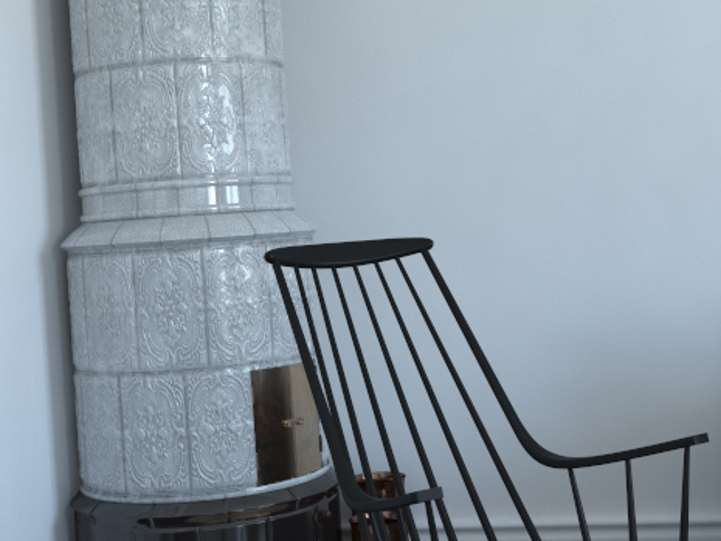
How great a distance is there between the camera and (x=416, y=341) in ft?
13.7

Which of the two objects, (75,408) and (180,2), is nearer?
(180,2)

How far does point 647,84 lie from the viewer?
397 centimetres

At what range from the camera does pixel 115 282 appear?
3.67 m

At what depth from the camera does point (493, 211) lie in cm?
409

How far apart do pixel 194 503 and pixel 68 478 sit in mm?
473

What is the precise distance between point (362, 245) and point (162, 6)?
121 cm

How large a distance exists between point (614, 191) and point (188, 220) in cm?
127

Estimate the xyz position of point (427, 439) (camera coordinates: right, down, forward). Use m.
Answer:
(0.20, 0.51, 4.18)

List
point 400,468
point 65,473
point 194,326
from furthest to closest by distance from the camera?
1. point 400,468
2. point 65,473
3. point 194,326

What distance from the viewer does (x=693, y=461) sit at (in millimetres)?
3997

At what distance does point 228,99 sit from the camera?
3702mm

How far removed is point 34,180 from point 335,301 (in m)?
0.99

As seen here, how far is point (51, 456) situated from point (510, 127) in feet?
5.32

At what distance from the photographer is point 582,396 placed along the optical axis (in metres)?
4.06

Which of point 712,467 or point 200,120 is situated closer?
point 200,120

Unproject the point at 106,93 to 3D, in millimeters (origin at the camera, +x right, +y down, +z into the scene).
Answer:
(-690, -482, 3713)

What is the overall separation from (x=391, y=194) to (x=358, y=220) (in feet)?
0.43

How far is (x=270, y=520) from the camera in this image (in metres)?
3.68

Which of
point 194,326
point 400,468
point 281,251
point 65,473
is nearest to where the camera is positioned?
point 281,251

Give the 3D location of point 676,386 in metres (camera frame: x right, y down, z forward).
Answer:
(0.93, 0.34, 4.00)

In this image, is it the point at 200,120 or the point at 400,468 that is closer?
the point at 200,120

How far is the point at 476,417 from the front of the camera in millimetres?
2663
